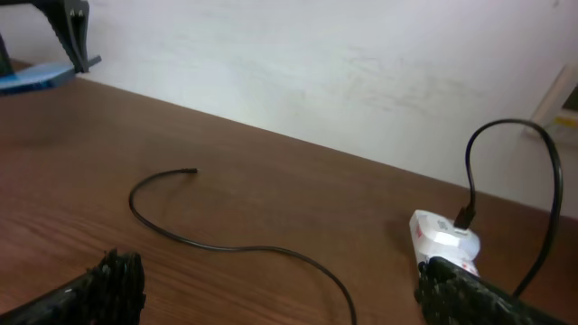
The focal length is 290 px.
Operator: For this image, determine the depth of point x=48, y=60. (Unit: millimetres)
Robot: It's about 688 millimetres away.
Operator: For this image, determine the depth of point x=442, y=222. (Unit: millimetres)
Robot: It's about 361 millimetres away.
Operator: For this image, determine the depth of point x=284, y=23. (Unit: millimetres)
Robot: It's about 549 millimetres away.
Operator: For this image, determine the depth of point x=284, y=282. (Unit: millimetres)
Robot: It's about 306 millimetres away.
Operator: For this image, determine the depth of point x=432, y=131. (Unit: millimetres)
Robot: It's about 577 millimetres away.
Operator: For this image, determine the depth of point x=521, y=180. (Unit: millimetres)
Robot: It's about 580 millimetres away.
